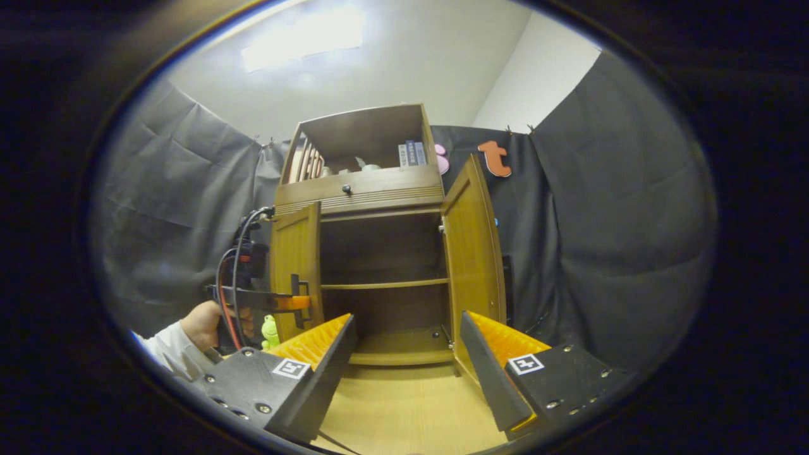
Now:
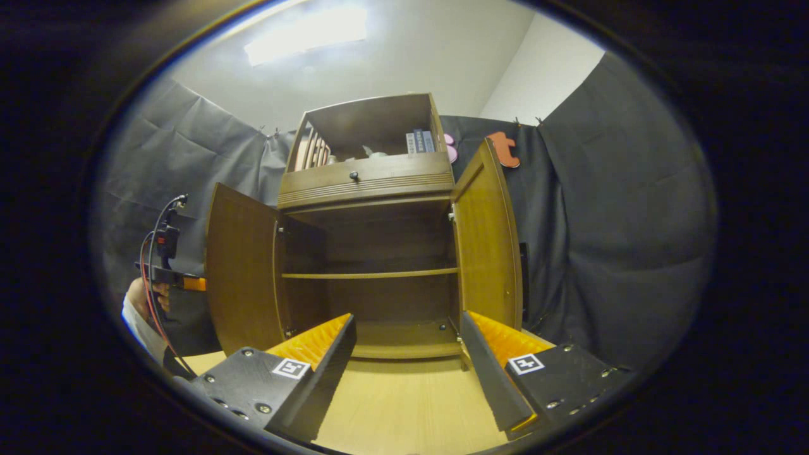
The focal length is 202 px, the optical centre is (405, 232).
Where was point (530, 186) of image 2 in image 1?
[521, 194]
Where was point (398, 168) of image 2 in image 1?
[390, 181]
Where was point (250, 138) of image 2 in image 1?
[245, 147]
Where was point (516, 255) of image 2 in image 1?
[498, 267]
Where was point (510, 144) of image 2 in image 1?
[502, 153]
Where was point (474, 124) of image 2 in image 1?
[467, 133]
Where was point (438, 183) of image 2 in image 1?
[429, 196]
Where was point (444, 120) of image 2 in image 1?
[436, 130]
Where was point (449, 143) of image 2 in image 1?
[440, 153]
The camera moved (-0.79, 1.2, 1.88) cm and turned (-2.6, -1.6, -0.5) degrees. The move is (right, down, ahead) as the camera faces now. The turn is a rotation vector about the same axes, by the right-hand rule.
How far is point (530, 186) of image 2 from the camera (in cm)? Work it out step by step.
Same point in image 1: (521, 194)
Lens distortion: too large to triangulate
Depth ≈ 101.3 cm
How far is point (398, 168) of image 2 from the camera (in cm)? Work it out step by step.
Same point in image 1: (390, 181)
Lens distortion: too large to triangulate
Depth ≈ 59.7 cm
